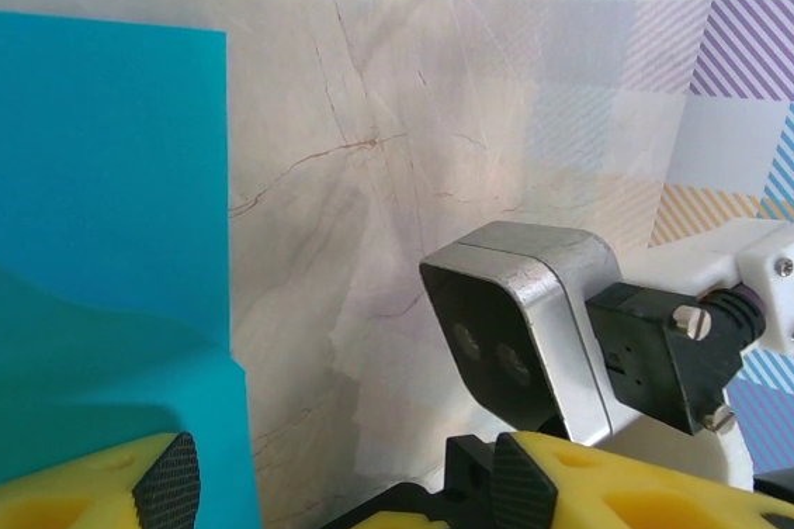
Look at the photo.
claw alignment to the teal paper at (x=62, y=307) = Left: 3.7 cm, up: 3.4 cm
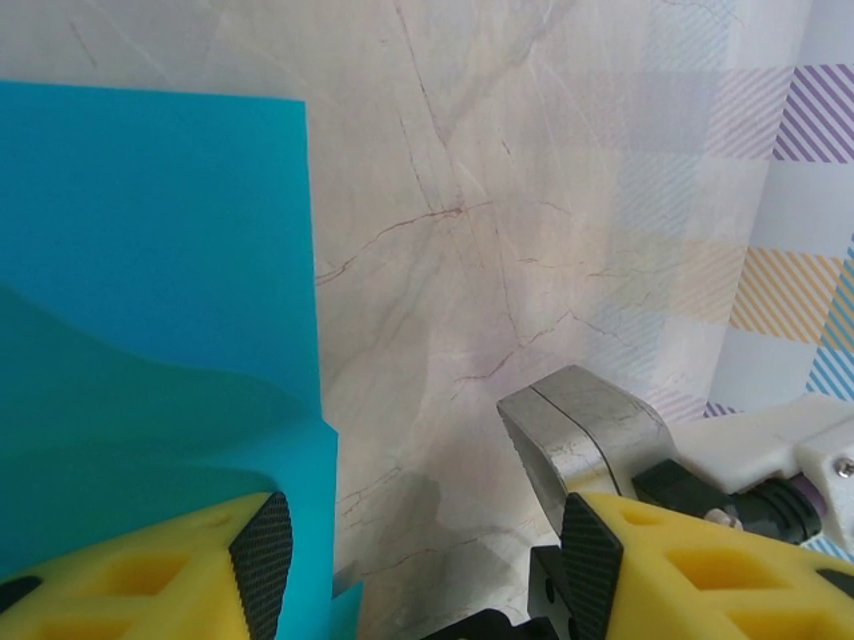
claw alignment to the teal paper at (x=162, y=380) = Left: 3.7 cm, up: 3.3 cm
